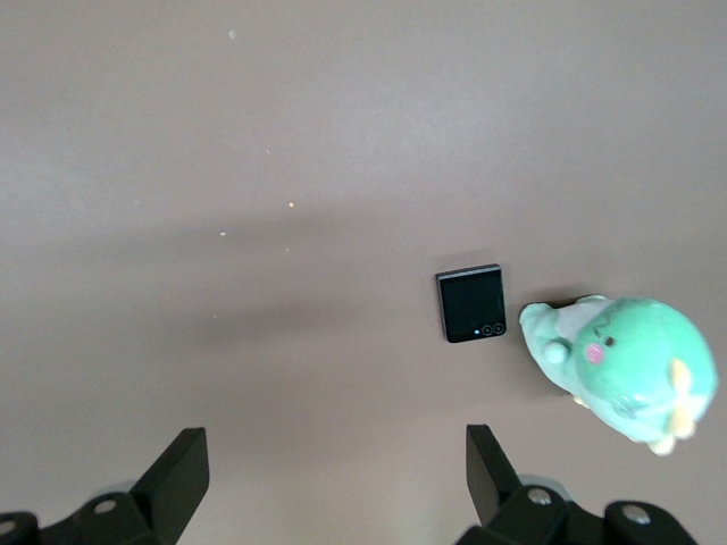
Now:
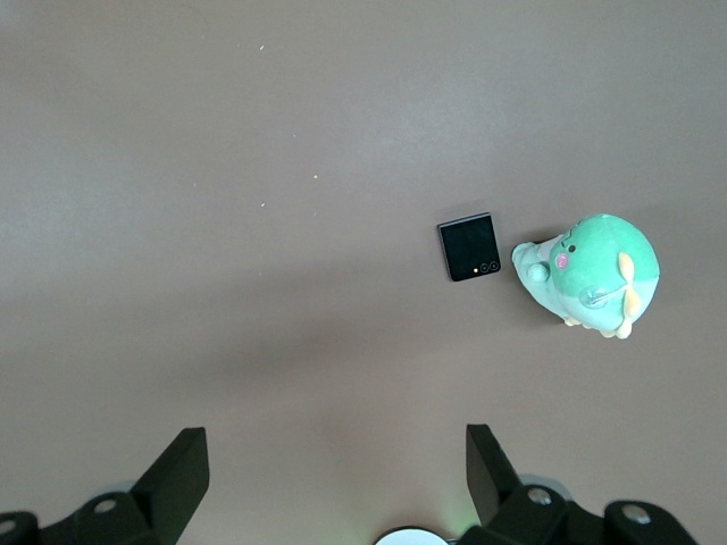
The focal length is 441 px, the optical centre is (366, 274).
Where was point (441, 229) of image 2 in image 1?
[440, 281]
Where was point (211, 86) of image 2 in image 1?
[162, 79]
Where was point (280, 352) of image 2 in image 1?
[234, 409]
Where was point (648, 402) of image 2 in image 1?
[653, 485]
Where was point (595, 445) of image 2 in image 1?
hidden
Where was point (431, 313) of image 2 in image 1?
[418, 376]
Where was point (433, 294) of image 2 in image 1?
[423, 354]
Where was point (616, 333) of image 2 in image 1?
[650, 445]
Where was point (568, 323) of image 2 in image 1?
[577, 400]
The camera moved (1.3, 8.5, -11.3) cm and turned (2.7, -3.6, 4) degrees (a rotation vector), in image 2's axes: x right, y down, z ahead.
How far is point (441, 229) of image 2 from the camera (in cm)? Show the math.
In image 1: (440, 281)
Lens distortion: small
Corrected for the turn = (440, 281) rotated by (-2.7, 3.6, -4) degrees = (470, 296)
Parallax in y = 296 - 229 = 67 px
Pixels from centre = 296 - 274 = 22 px
Depth = (focal length * move down - pixels from centre * move ahead) / parallax = (441 * 8.5 - 22 * (-11.3)) / 67 = (3748.5 - (-248.6)) / 67 = 3997.1 / 67 = 59.7 cm
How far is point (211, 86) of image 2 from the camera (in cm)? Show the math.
In image 1: (162, 79)
Lens distortion: small
Corrected for the turn = (162, 79) rotated by (-2.7, 3.6, -4) degrees = (186, 121)
Parallax in y = 121 - 86 = 35 px
Pixels from centre = 121 - 274 = -153 px
Depth = (focal length * move down - pixels from centre * move ahead) / parallax = (441 * 8.5 - (-153) * (-11.3)) / 35 = (3748.5 - 1728.9) / 35 = 2019.6 / 35 = 57.7 cm
